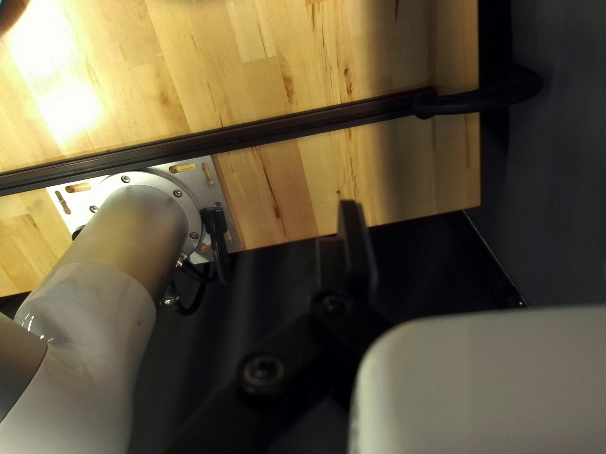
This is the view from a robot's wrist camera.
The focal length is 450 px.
Operator: Next, the distance between the surface at (138, 32) and the surface at (249, 122). Roughly is fine.
Robot: 13 centimetres
Operator: Which is further off, the surface at (138, 32) or the surface at (14, 338)?
Robot: the surface at (138, 32)
Operator: Would the surface at (259, 348) be more than 20 centimetres from the camera in this shot?
Robot: nope
Operator: Estimate how far from the lens the surface at (180, 133) is. Roughly is fine.
Robot: 46 centimetres
Operator: Roughly how far is the surface at (259, 348) from the surface at (320, 109) in the actual scene? Roughly is fine.
Robot: 39 centimetres
Operator: The surface at (249, 122) and the surface at (542, 200): which one is nearer to the camera?
Robot: the surface at (249, 122)
